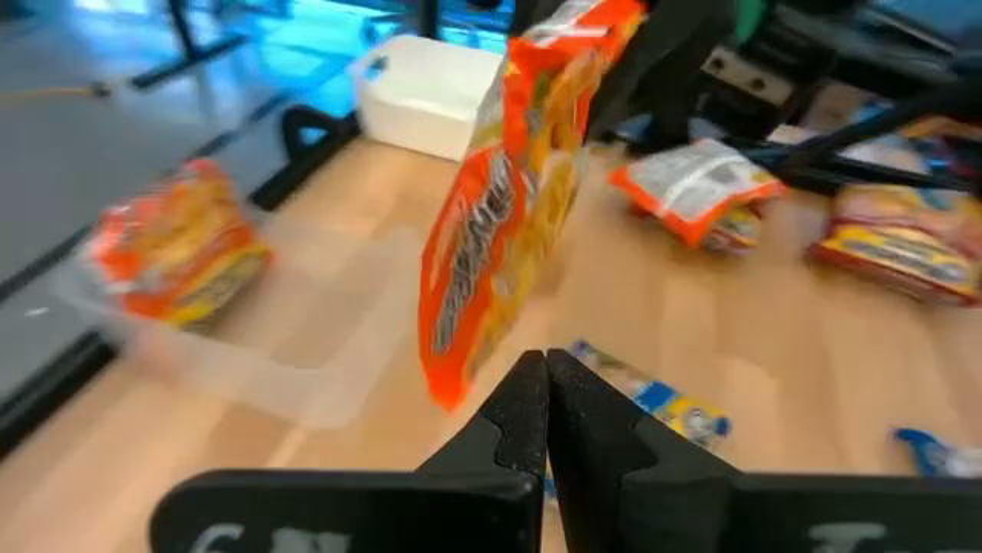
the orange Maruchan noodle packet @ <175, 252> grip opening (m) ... 0.104
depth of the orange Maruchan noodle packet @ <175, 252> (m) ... 0.340
